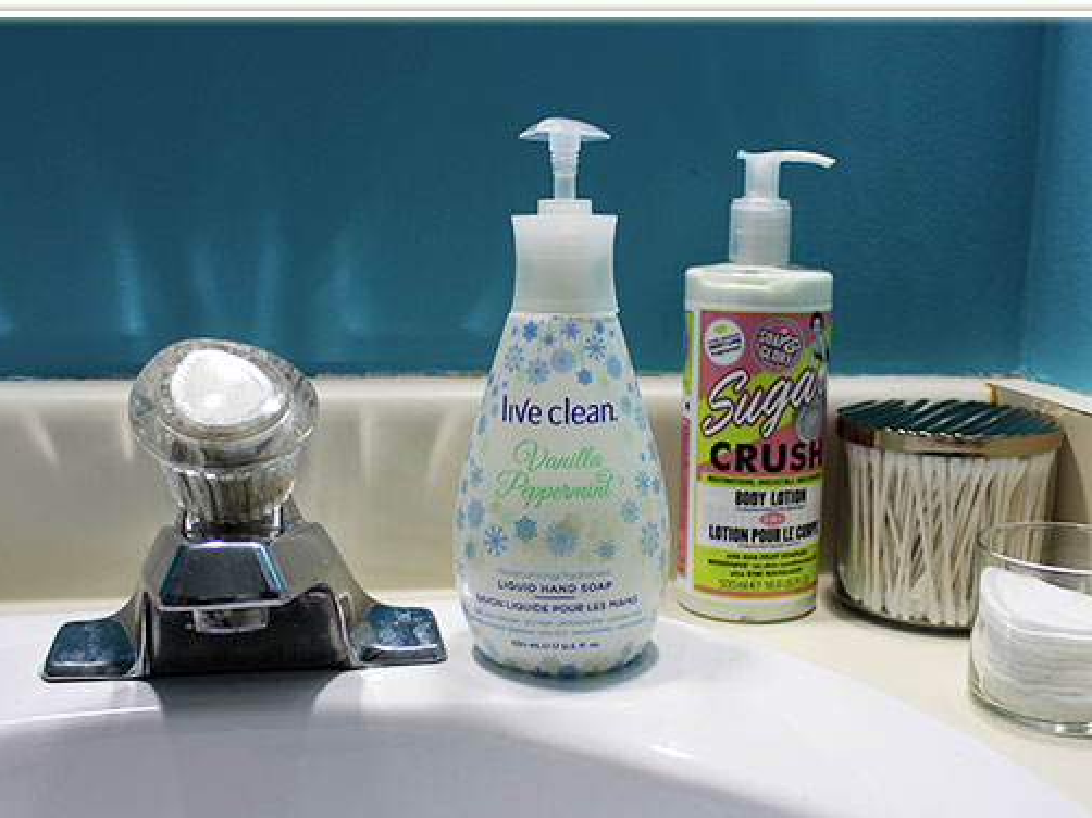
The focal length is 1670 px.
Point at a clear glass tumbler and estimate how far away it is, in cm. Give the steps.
Position in the image: (1064, 625)
Edges: (1060, 732), (1069, 523)
Size in the image = √((1069 − 1060)² + (732 − 523)²) = 209 px
Actual size ≈ 7.9 cm
Distance = focal length × actual size / size in the image = 1670 × 7.9 / 209 = 63.1 cm
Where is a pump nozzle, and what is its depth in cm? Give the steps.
Position in the image: (764, 207)
Edges: (749, 264), (782, 151)
Size in the image = √((782 − 749)² + (264 − 151)²) = 118 px
Actual size ≈ 4.9 cm
Distance = focal length × actual size / size in the image = 1670 × 4.9 / 118 = 69.3 cm
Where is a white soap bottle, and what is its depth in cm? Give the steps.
Position in the image: (560, 453)
Edges: (560, 675), (564, 118)
Size in the image = √((564 − 560)² + (675 − 118)²) = 557 px
Actual size ≈ 21.0 cm
Distance = focal length × actual size / size in the image = 1670 × 21.0 / 557 = 63.0 cm
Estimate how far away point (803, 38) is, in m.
0.776
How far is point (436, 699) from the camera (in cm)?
64.2
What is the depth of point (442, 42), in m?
0.758
